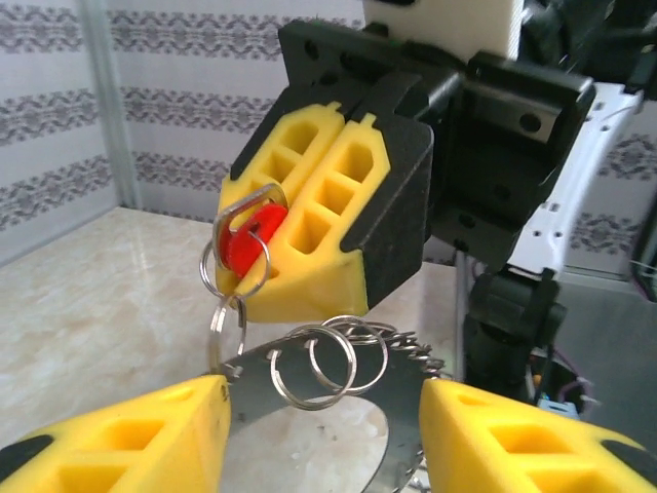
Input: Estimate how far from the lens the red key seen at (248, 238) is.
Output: 10.7 cm.
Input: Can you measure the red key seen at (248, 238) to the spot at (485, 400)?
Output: 6.7 cm.
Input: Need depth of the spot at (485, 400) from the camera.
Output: 7.9 cm.
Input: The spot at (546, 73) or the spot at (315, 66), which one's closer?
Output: The spot at (546, 73).
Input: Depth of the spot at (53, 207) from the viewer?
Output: 76.5 cm.
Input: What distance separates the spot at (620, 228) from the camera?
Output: 65.8 cm.
